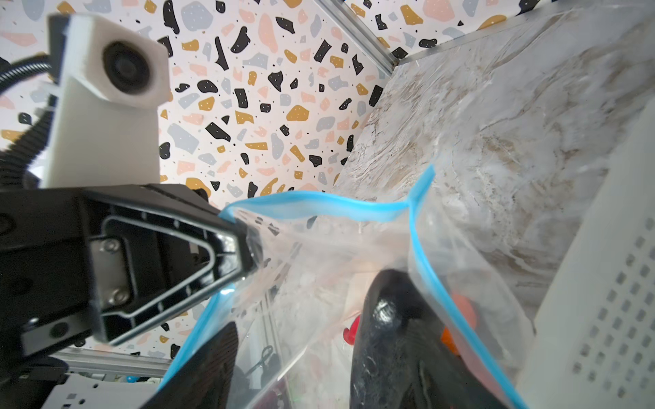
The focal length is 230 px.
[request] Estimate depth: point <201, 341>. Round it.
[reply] Approx. 10 centimeters.
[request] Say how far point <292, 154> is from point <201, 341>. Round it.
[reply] Approx. 58 centimeters.
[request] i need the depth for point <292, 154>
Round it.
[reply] Approx. 65 centimeters.
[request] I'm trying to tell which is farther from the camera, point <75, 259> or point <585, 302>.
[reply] Point <585, 302>.
